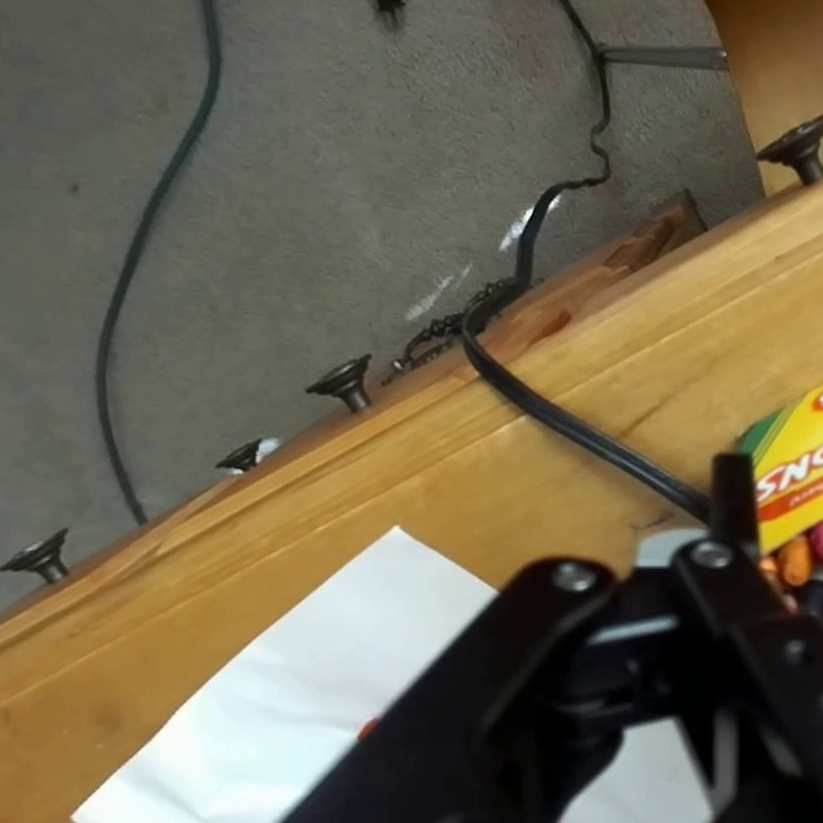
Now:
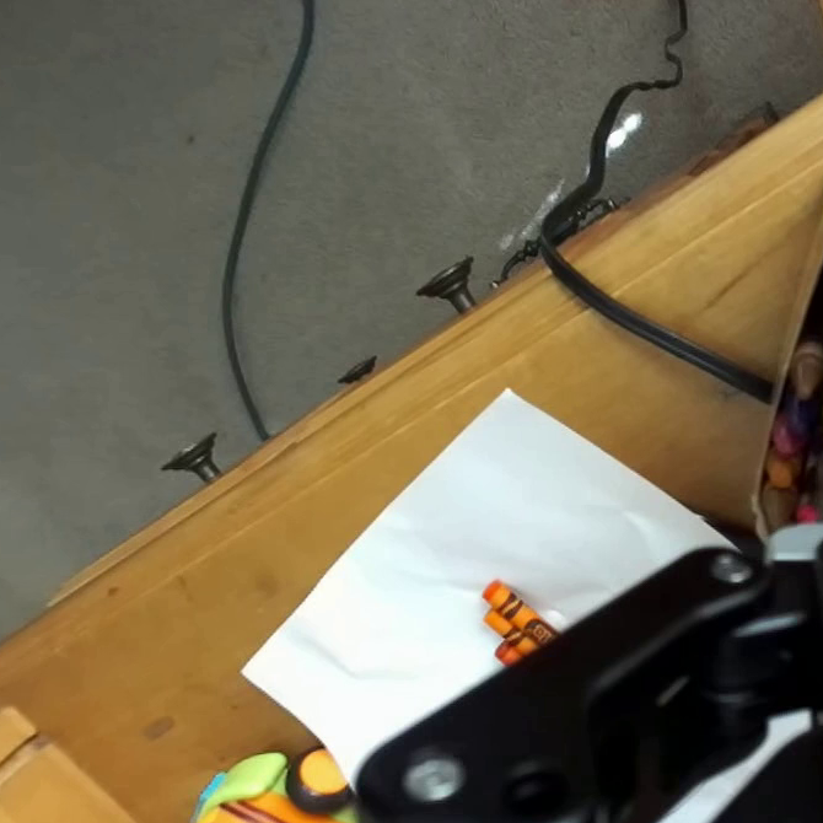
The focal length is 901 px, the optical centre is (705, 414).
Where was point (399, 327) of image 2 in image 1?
[293, 395]
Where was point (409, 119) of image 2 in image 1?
[316, 183]
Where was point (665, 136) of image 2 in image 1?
[582, 216]
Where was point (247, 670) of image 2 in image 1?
[78, 815]
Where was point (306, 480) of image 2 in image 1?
[162, 605]
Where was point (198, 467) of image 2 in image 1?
[43, 567]
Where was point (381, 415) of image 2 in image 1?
[253, 536]
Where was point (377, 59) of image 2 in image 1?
[285, 121]
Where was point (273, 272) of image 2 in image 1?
[156, 331]
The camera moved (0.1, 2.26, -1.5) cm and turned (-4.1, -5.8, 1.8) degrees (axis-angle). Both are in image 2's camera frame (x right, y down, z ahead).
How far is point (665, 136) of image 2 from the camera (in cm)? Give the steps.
In image 1: (582, 216)
Lens distortion: small
Corrected for the turn = (582, 216) rotated by (4.1, 5.8, -1.8) degrees = (665, 152)
Shift in y = 152 − 136 = 16 px
Pixels from centre = 152 − 414 = -262 px
Depth = (focal length × move down − pixels from centre × move ahead) / shift = (901 × 2.26 − (-262) × (-1.5)) / 16 = (2036.26 − 393) / 16 = 1643.26 / 16 = 102.7 cm
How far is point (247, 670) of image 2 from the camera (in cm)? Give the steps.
In image 1: (78, 815)
Lens distortion: small
Corrected for the turn = (78, 815) rotated by (4.1, 5.8, -1.8) degrees = (230, 735)
Shift in y = 735 − 670 = 65 px
Pixels from centre = 735 − 414 = 321 px
Depth = (focal length × move down − pixels from centre × move ahead) / shift = (901 × 2.26 − 321 × (-1.5)) / 65 = (2036.26 − (-481.5)) / 65 = 2517.76 / 65 = 38.7 cm
